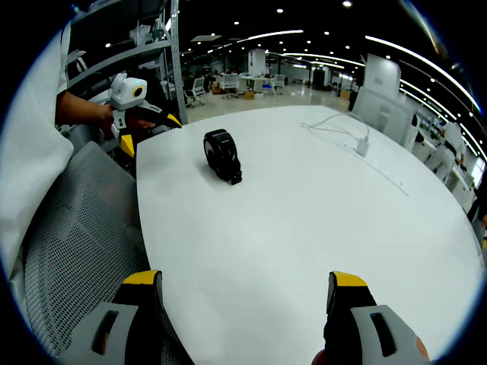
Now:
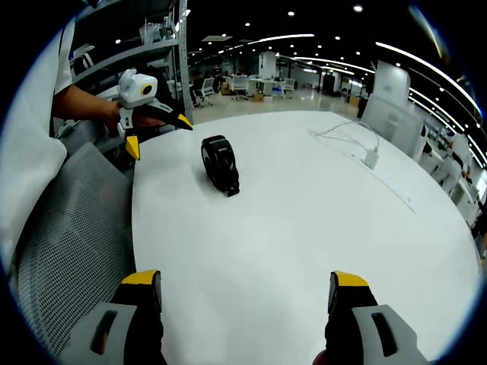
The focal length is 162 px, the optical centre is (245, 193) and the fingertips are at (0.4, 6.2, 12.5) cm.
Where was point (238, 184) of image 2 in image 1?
[240, 173]
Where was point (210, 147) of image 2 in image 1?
[213, 139]
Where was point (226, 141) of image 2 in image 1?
[227, 134]
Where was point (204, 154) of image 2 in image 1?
[206, 147]
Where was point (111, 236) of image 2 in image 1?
[118, 232]
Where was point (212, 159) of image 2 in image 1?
[216, 150]
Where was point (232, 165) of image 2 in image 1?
[234, 156]
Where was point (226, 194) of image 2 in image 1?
[230, 183]
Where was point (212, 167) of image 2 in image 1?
[216, 158]
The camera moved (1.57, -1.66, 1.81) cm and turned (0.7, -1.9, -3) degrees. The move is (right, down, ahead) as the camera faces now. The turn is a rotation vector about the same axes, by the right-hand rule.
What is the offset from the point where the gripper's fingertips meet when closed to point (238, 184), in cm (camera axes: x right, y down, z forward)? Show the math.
Match in image 1: (240, 173)
Lens distortion: small
Corrected for the turn = (240, 173) rotated by (-0.7, 1.9, 3) degrees = (246, 175)
Shift in y = 175 − 184 = -9 px, too small to triangulate
Depth ≈ 28.1 cm
Right of the camera = (x − centre x) × depth / focal length = (238 − 245) × 28.1 / 162 = -1.2 cm
Down from the camera = (y − centre y) × depth / focal length = (184 − 193) × 28.1 / 162 = -1.6 cm
Offset = (right, down, depth) − fingertips = (-1.2, -1.6, 28.1) − (0.4, 6.2, 12.5) = (-1.6, -7.8, 15.6) cm
Between the fingers? no
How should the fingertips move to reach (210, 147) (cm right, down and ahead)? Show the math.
Match in image 1: (213, 139)
Lens distortion: small
Corrected for the turn = (213, 139) rotated by (-0.7, 1.9, 3) degrees = (221, 140)
Shift in x = 221 − 210 = 11 px
Pixels from centre = 221 − 245 = -24 px
Depth = (focal length × move right − pixels from centre × move ahead) / shift = (162 × 1.57 − (-24) × 1.81) / 11 = (254.34 − (-43.44)) / 11 = 297.78 / 11 = 27.1 cm
Right of the camera ≈ -6.2 cm
Down from the camera ≈ -8.1 cm
Offset = (right, down, depth) − fingertips = (-6.2, -8.1, 27.1) − (0.4, 6.2, 12.5) = (-6.6, -14.3, 14.6) cm
Between the fingers? no
